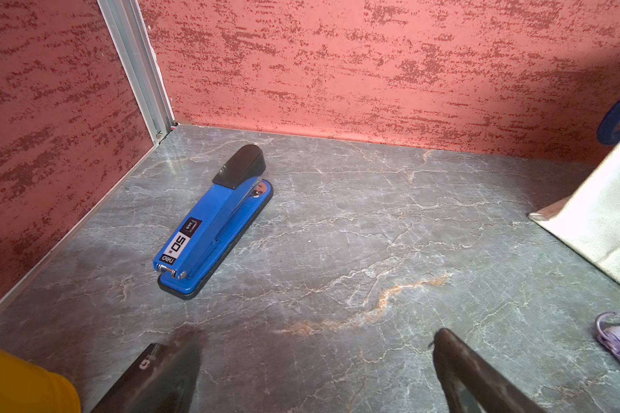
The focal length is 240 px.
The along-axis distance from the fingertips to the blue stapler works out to 4.7 in.
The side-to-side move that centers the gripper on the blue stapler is 3.5 in left.
